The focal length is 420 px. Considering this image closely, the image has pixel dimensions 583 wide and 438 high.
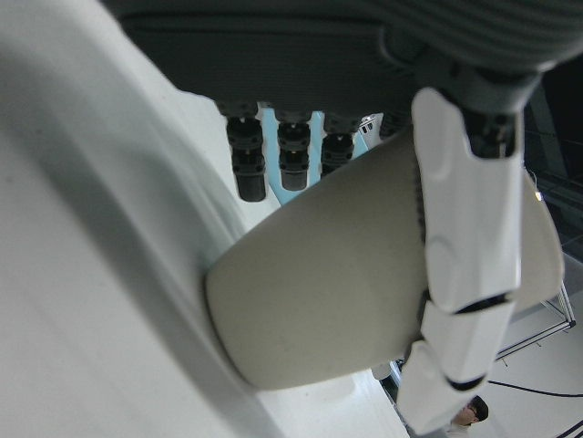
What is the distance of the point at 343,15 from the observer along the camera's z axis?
0.224 feet

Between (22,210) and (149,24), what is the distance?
4.5 cm

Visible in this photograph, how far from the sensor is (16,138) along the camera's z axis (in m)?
0.094

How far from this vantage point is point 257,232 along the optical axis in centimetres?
13.7

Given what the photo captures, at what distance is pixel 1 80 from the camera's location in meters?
0.098

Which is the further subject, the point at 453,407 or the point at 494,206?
the point at 453,407

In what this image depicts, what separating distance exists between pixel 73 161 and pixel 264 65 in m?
0.062

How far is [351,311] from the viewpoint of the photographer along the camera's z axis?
11.8 centimetres

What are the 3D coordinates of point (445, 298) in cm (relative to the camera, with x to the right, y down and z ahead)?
(3.1, 1.7, 8.7)

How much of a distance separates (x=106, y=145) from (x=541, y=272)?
132 mm

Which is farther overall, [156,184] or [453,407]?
[156,184]

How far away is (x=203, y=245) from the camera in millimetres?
176

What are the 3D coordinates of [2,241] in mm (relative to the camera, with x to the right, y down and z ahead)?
(-52, 4, 76)

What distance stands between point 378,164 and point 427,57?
47mm

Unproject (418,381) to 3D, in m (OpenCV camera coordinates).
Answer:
(0.033, 0.043, 0.110)

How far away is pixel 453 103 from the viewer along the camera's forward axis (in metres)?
0.070

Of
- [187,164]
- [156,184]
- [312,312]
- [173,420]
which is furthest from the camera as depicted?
[187,164]

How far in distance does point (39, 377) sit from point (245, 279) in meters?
0.068

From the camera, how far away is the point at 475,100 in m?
0.067

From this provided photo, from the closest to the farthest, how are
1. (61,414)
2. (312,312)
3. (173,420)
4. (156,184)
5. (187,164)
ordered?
(61,414), (173,420), (312,312), (156,184), (187,164)

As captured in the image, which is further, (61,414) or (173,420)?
(173,420)

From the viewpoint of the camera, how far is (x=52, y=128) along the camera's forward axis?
10.9 cm
